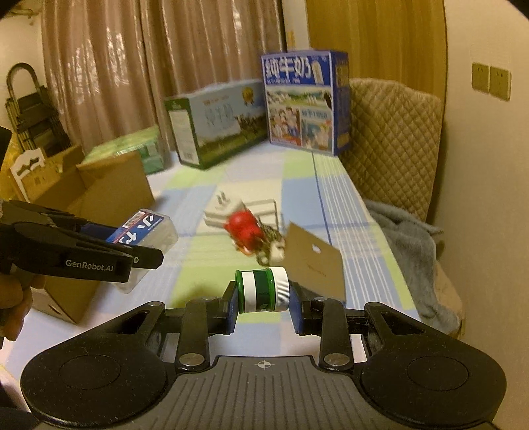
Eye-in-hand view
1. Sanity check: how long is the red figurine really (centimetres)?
6.7 centimetres
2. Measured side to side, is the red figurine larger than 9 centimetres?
no
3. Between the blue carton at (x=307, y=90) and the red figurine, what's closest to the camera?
the red figurine
